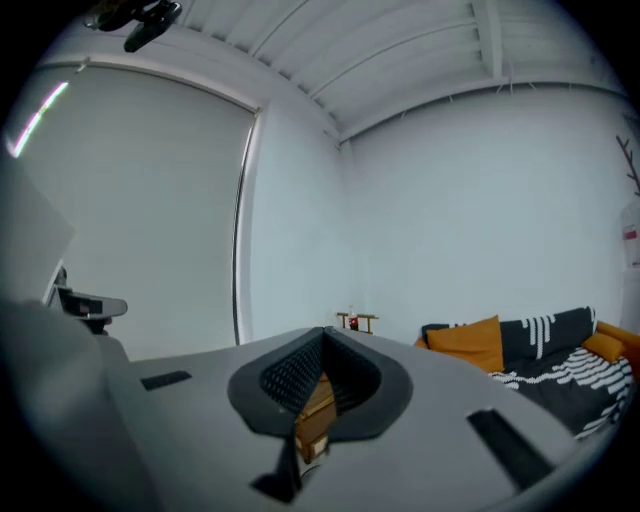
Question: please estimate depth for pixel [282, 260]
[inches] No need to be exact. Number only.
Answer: 35

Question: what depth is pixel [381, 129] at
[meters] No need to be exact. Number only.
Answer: 1.41

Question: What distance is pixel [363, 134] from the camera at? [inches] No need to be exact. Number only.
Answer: 61

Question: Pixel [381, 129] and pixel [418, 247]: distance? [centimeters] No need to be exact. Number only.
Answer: 143

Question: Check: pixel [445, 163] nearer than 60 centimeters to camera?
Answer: no

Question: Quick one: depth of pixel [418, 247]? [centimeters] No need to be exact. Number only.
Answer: 116

